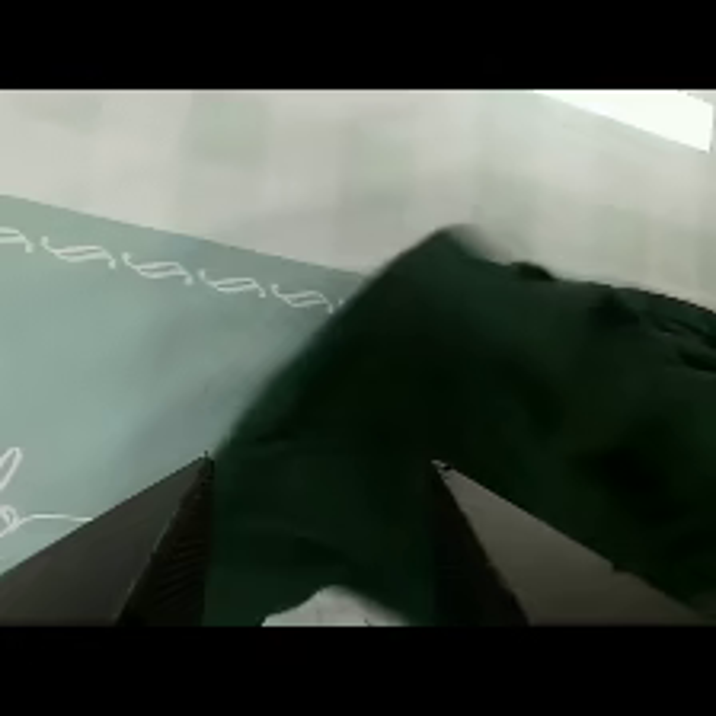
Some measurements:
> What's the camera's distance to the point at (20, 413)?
12.6 inches.
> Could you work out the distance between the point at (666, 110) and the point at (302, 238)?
10.3 inches.
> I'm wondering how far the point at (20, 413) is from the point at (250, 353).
4.1 inches.
